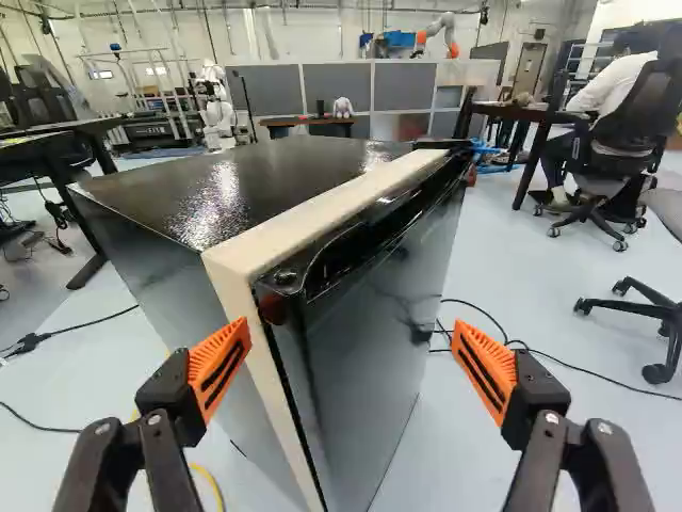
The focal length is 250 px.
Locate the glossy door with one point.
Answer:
(373, 332)

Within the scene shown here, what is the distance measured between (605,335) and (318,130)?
10.647 feet

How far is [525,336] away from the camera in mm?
1099

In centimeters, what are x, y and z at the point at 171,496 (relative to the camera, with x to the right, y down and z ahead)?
(-5.7, 7.2, 7.7)

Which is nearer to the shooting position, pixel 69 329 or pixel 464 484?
pixel 464 484

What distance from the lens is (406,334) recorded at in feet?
1.321

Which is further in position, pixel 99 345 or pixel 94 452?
pixel 99 345

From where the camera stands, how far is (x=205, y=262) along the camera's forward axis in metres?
0.175

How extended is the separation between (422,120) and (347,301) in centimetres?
399.6

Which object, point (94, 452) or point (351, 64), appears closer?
point (94, 452)

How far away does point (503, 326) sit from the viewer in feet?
3.758

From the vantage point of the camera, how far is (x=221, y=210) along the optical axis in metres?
0.231

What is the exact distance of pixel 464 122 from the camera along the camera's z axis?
106.70 inches

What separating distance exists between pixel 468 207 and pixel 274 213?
242.4 centimetres

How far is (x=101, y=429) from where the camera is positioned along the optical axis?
0.317ft

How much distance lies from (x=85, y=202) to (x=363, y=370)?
37.5cm

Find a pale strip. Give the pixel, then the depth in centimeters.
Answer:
[321, 213], 21.3 centimeters

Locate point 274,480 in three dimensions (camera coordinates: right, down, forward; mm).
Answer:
(-199, 554, 649)

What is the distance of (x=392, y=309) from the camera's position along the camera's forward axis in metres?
0.302
